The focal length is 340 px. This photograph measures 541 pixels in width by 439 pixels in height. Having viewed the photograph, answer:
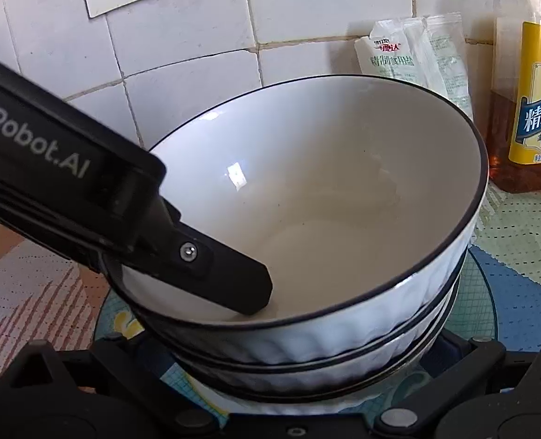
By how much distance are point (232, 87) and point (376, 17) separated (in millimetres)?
158

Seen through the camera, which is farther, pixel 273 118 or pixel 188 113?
pixel 188 113

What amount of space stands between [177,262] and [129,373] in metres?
0.033

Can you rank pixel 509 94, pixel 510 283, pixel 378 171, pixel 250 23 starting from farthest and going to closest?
pixel 250 23, pixel 509 94, pixel 510 283, pixel 378 171

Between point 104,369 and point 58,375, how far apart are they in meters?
0.012

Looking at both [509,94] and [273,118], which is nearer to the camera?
[273,118]

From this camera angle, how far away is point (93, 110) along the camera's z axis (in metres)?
0.366

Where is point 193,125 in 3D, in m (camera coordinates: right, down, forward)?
(-0.032, -0.039, 0.138)

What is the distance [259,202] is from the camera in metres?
0.149

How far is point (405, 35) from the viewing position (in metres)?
0.257

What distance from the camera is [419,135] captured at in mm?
111

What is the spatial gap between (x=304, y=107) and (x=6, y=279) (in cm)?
36.7

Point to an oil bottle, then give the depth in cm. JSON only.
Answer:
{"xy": [534, 71], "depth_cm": 20.1}

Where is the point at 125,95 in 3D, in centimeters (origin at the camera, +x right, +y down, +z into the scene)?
(-16.4, -14.0, 35.1)

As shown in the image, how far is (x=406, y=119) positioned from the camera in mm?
115

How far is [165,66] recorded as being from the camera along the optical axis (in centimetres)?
32.8

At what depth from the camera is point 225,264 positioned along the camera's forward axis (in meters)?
0.103

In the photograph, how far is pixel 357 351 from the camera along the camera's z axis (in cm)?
6.7
